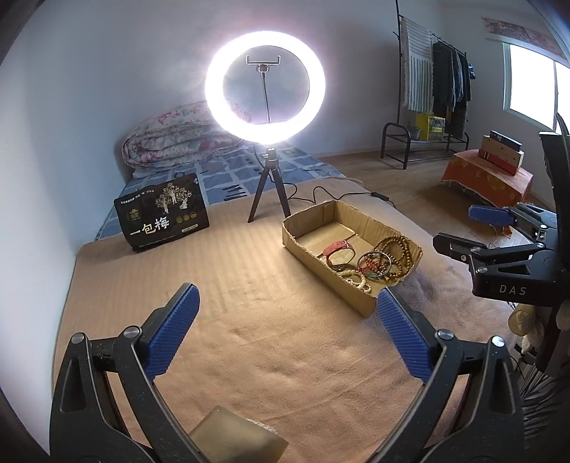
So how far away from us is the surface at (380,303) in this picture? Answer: 104 mm
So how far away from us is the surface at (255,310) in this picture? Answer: 357 mm
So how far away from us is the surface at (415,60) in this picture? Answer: 1300 mm
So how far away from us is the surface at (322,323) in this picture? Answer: 328 mm
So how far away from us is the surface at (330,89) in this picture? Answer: 1646 mm
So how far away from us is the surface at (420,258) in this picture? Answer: 343 mm
